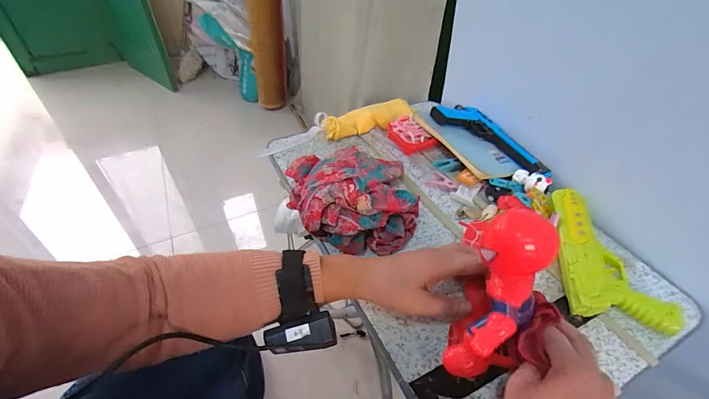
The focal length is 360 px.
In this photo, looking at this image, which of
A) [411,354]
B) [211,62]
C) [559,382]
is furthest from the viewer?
[211,62]

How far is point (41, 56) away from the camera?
6.523ft

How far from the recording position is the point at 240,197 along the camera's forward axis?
2603 millimetres

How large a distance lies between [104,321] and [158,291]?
5.2cm

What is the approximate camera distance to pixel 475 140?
0.660m

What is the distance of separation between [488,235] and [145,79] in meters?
2.302

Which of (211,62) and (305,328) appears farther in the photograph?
(211,62)

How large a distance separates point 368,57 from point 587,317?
740mm

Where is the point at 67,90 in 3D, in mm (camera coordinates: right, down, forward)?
(-1733, -655, 2175)

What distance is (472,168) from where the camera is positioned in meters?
0.591

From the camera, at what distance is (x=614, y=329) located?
1.423ft

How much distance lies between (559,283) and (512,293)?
0.765 ft

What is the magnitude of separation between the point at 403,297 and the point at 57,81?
105.81 inches

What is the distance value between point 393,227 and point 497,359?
0.690 ft

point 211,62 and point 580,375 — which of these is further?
point 211,62

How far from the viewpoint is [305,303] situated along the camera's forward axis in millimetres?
373

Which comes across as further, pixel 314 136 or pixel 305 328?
pixel 314 136

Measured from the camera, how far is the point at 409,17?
0.804 meters

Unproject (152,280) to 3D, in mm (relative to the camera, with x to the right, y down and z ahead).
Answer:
(-185, 74, 330)

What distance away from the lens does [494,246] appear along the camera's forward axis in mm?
291

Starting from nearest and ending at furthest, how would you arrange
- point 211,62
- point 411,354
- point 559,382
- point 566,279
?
point 559,382 < point 411,354 < point 566,279 < point 211,62

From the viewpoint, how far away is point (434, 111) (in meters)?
0.673

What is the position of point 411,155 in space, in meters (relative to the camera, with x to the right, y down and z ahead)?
(0.104, -0.081, 0.659)
